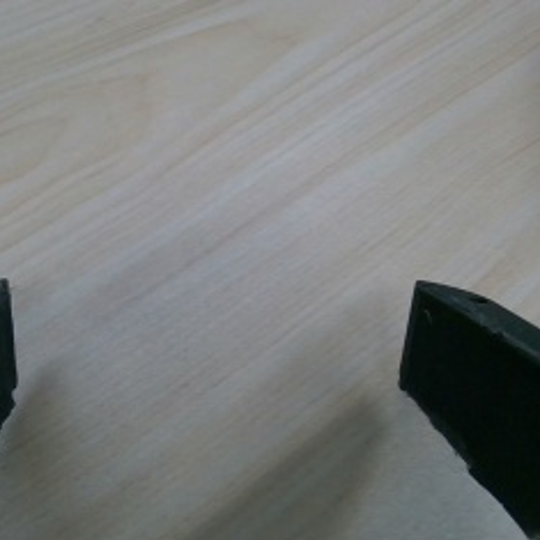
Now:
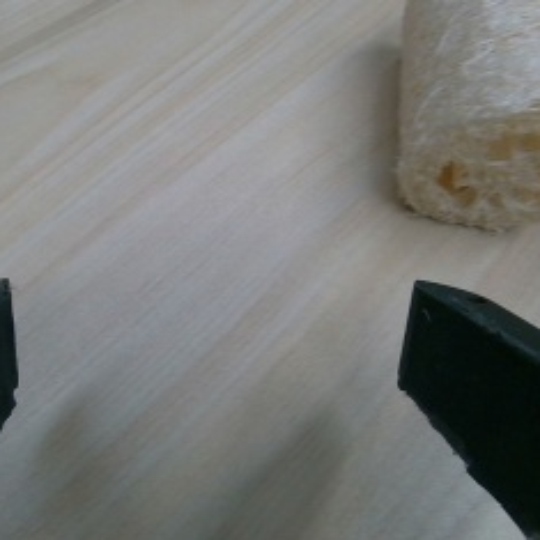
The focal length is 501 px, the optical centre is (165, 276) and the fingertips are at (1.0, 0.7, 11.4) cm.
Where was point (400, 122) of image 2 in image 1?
out of view
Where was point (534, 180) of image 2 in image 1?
out of view
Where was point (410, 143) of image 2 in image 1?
out of view
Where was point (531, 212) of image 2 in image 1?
out of view
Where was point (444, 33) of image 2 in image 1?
out of view
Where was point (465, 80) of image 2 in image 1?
out of view
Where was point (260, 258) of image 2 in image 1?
[482, 234]
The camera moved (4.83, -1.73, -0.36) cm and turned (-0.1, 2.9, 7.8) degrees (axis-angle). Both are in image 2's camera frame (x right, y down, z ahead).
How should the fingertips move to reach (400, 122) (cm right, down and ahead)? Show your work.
Same point in image 1: out of view, so can't triangulate
Depth ≈ 13.6 cm
Right of the camera = (x − centre x) × depth / focal length = (400 − 165) × 13.6 / 501 = 6.4 cm
Down from the camera = (y − centre y) × depth / focal length = (122 − 276) × 13.6 / 501 = -4.2 cm
From the fingertips = (right, down, depth) − fingertips = (6.4, -4.2, 13.6) − (1.0, 0.7, 11.4) = (5.4, -4.9, 2.2) cm
Is that point where the fingertips would close? no
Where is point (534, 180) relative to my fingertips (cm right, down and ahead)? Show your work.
Same point in image 1: out of view, so can't triangulate
Depth ≈ 11.9 cm
Right of the camera = (x − centre x) × depth / focal length = (534 − 165) × 11.9 / 501 = 8.8 cm
Down from the camera = (y − centre y) × depth / focal length = (180 − 276) × 11.9 / 501 = -2.3 cm
From the fingertips = (right, down, depth) − fingertips = (8.8, -2.3, 11.9) − (1.0, 0.7, 11.4) = (7.8, -3.0, 0.5) cm
Is that point where the fingertips would close? no
